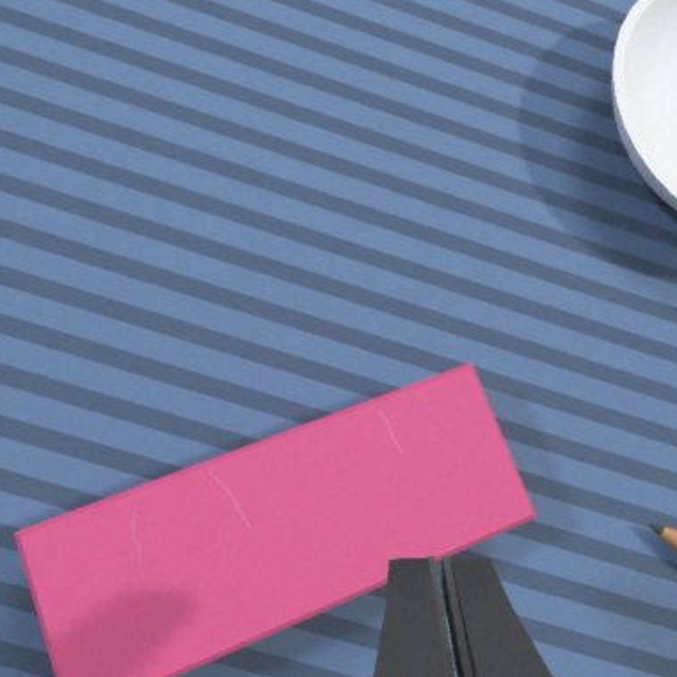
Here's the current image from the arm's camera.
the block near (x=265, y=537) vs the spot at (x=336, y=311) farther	The spot at (x=336, y=311).
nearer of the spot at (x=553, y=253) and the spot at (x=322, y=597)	The spot at (x=322, y=597).
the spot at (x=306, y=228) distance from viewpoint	8 inches.
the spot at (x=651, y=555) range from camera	8 inches.
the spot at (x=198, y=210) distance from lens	8 inches.
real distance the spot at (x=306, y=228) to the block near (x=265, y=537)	3 inches.
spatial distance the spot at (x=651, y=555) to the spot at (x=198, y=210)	6 inches.
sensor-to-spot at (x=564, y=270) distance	8 inches.
